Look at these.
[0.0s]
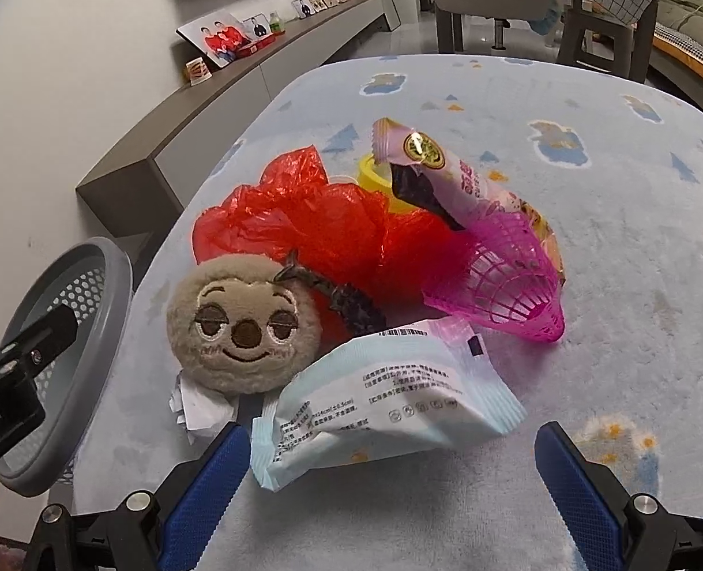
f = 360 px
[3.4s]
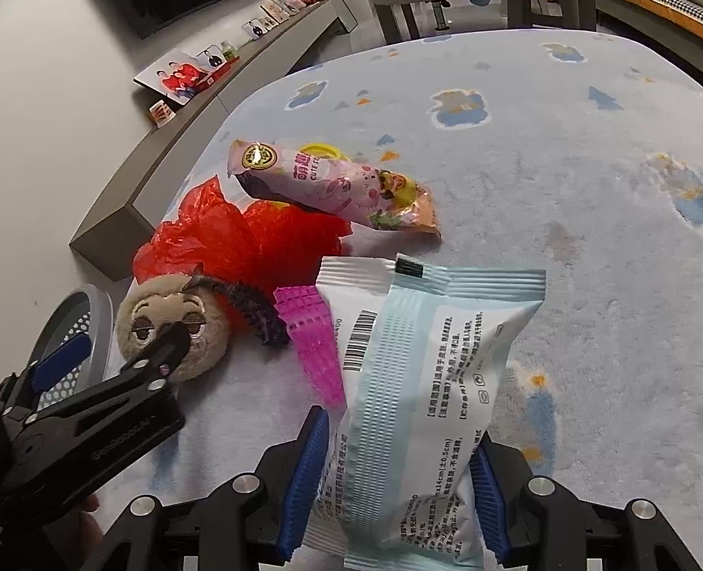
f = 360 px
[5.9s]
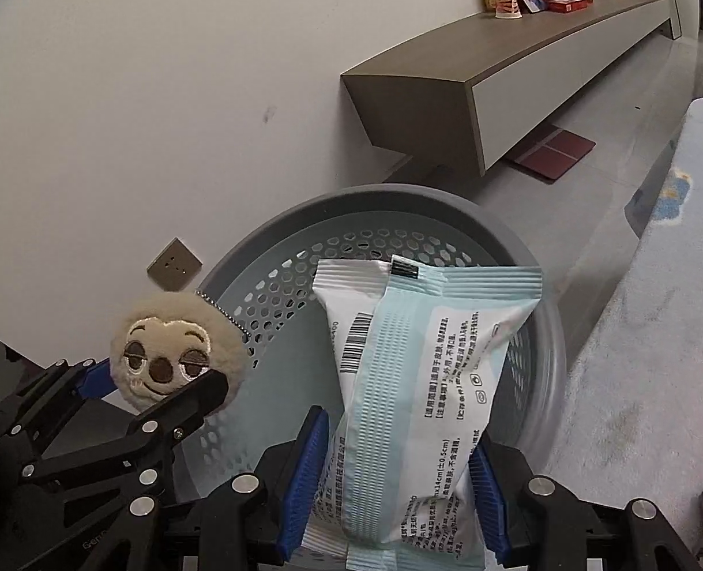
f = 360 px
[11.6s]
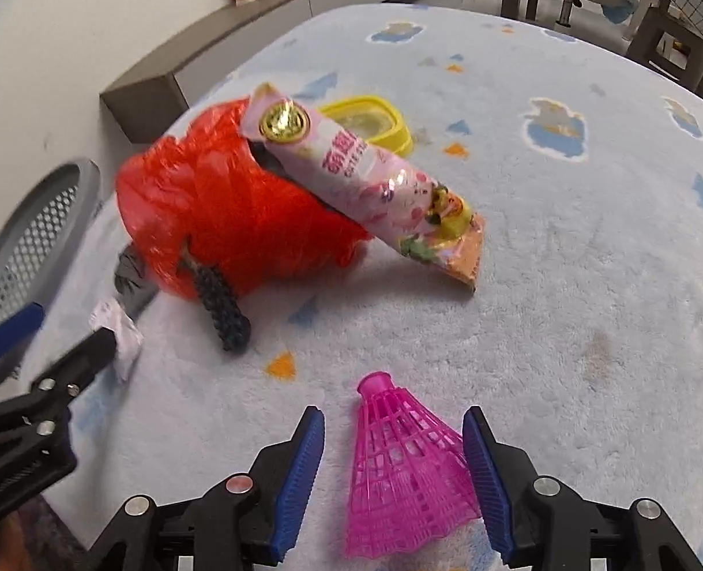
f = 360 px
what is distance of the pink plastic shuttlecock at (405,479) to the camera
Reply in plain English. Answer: In this image, the depth of the pink plastic shuttlecock at (405,479) is roughly 119 millimetres.
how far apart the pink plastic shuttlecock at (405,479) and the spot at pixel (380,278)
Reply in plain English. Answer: Measured in 3D, the distance from the pink plastic shuttlecock at (405,479) to the spot at pixel (380,278) is 96 millimetres.
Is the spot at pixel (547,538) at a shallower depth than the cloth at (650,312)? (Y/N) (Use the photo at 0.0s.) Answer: Y
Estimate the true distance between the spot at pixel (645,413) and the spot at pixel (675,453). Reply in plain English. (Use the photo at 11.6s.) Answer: From the spot at pixel (645,413) to the spot at pixel (675,453) it is 31 millimetres.
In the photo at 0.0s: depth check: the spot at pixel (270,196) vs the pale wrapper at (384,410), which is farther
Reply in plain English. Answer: Of the pair the spot at pixel (270,196) and the pale wrapper at (384,410), the one farther out is the spot at pixel (270,196).
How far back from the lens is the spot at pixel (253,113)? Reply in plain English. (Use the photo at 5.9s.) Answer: The spot at pixel (253,113) sits 612 millimetres from the camera.
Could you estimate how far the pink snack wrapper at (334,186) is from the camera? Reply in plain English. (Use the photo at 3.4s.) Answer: The picture puts the pink snack wrapper at (334,186) at a depth of 186 millimetres.
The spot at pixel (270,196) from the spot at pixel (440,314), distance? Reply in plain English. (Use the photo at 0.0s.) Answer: Taking depth into account, the spot at pixel (270,196) and the spot at pixel (440,314) are 113 millimetres apart.
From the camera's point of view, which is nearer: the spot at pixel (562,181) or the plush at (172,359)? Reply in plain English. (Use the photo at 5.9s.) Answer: Between the spot at pixel (562,181) and the plush at (172,359), the one that comes first in depth is the plush at (172,359).
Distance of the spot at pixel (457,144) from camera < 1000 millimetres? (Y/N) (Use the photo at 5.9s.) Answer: Y
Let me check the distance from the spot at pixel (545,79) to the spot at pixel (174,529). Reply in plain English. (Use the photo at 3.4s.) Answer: The real-world distance between the spot at pixel (545,79) and the spot at pixel (174,529) is approximately 442 millimetres.
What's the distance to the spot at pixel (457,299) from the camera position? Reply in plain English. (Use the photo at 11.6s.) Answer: The spot at pixel (457,299) lies at roughly 166 millimetres from the camera.
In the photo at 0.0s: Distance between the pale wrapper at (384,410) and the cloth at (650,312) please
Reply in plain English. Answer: Going straight from the pale wrapper at (384,410) to the cloth at (650,312) covers 174 millimetres.
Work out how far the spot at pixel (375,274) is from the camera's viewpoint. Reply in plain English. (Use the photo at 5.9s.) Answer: The distance between the lens and the spot at pixel (375,274) is 112 millimetres.
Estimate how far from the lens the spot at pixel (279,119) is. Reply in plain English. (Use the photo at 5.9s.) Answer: The scene depth at the spot at pixel (279,119) is 652 millimetres.
